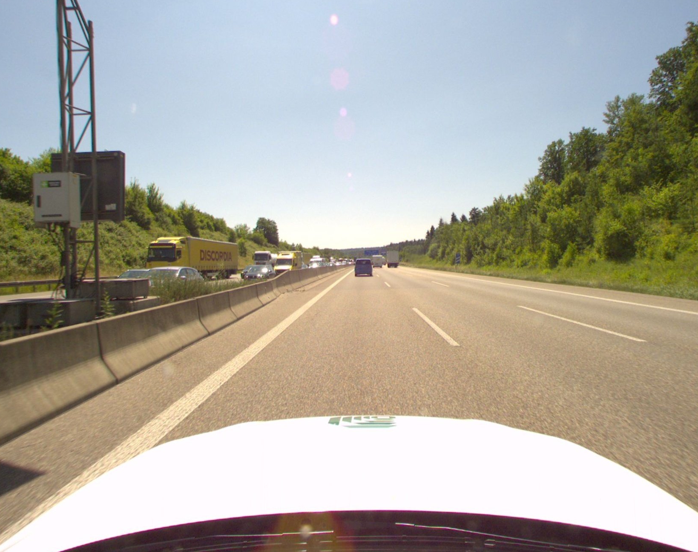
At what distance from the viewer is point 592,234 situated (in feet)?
112

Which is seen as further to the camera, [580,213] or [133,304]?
[580,213]

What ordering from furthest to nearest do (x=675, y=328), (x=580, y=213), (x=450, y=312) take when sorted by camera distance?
1. (x=580, y=213)
2. (x=450, y=312)
3. (x=675, y=328)

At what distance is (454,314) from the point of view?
1146 cm

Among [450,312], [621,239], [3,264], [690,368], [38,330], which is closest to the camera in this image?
[38,330]

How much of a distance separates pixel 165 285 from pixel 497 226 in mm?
53601

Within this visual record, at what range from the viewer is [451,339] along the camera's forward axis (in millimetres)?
7833

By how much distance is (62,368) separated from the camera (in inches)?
185

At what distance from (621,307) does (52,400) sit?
44.8 feet

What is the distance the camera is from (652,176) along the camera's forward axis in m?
34.2

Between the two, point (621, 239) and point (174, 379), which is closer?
point (174, 379)

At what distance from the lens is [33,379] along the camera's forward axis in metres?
4.29

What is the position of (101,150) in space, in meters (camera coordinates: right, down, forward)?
(-3.92, -1.98, 6.56)

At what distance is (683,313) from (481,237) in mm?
47748

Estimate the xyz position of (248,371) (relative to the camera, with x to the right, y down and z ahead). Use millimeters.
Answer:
(-1399, 1310, 5884)

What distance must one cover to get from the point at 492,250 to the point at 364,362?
2029 inches

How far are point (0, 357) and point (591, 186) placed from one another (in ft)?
157

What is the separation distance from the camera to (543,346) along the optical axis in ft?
23.3

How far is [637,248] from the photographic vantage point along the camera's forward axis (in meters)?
26.9

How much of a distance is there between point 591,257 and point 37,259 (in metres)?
42.1

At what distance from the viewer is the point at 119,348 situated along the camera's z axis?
5.84m

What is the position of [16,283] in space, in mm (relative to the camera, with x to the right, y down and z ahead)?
(-20207, 422, 25636)

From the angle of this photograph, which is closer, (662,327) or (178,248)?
(662,327)
